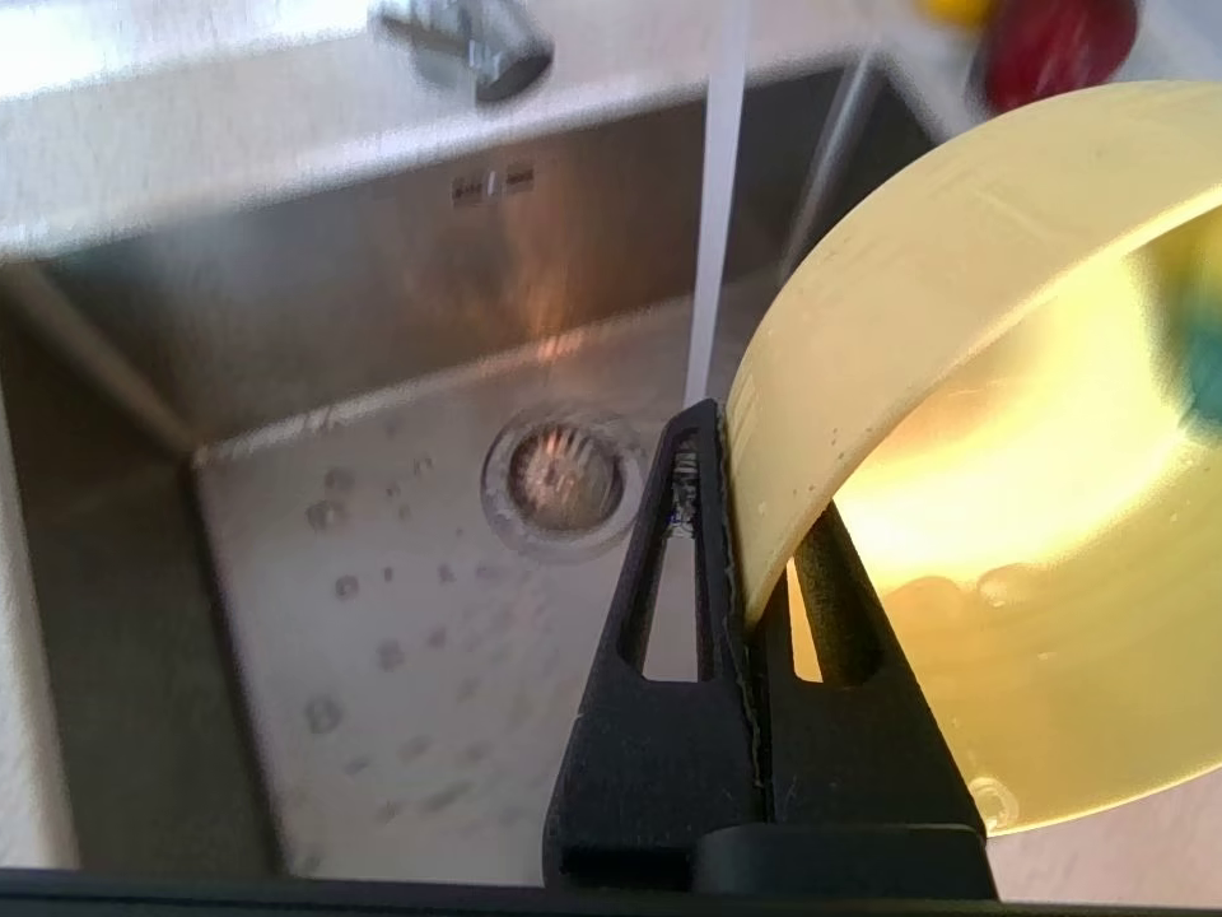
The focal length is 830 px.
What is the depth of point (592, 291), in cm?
57.8
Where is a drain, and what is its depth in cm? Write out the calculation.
Pixel: (564, 456)
Opposite edges: (557, 560), (564, 405)
Size in pixels = sqrt((564 - 557)^2 + (560 - 405)^2) = 155 px
Actual size: about 11.9 cm
Depth = focal length * actual size / size in pixels = 830 * 11.9 / 155 = 63.7 cm
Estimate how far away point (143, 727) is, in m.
0.363
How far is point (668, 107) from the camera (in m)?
0.474
